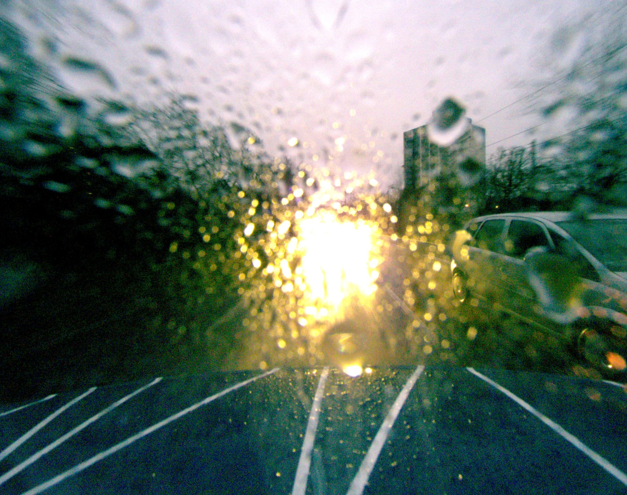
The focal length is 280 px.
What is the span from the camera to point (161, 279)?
8015 millimetres

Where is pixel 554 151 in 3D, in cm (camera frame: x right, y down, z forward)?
(2835, -1126, 3063)

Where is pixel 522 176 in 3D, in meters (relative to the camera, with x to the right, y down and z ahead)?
(31.44, -10.66, 39.75)

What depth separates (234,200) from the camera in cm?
2429

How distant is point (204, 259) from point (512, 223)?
44255 mm

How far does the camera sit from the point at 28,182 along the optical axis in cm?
890

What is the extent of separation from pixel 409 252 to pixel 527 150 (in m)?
39.4

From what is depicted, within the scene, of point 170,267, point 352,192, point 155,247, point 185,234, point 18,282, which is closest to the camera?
point 18,282

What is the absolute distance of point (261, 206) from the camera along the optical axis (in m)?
25.0

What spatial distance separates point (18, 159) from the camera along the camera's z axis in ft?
12.8

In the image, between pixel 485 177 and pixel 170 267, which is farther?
pixel 485 177

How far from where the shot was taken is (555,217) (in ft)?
114

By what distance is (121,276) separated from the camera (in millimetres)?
7648

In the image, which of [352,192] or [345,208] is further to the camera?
[345,208]

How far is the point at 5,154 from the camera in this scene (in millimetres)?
3930

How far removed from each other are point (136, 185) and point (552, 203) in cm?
4746

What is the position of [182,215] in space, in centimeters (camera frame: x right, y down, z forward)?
(-772, -191, 1691)

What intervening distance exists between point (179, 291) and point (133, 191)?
29.6ft

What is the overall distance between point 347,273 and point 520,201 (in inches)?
1961

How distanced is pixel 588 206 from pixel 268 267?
3774 centimetres

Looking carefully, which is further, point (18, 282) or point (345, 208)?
point (345, 208)

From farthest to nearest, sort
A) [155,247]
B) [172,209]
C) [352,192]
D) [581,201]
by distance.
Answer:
1. [352,192]
2. [581,201]
3. [172,209]
4. [155,247]

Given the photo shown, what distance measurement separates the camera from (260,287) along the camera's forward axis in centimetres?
773
